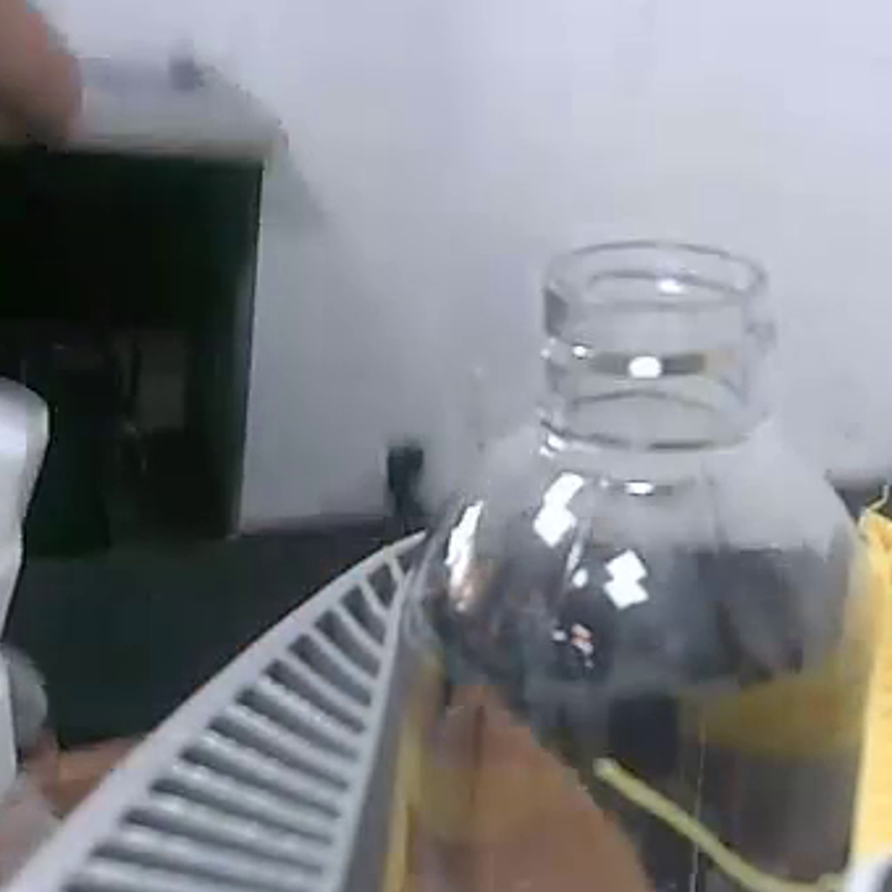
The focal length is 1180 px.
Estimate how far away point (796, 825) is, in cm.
10.2
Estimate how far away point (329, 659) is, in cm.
10.1
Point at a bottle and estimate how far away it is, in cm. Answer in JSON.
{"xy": [641, 612], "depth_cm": 9.9}
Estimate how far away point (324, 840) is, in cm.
8.5
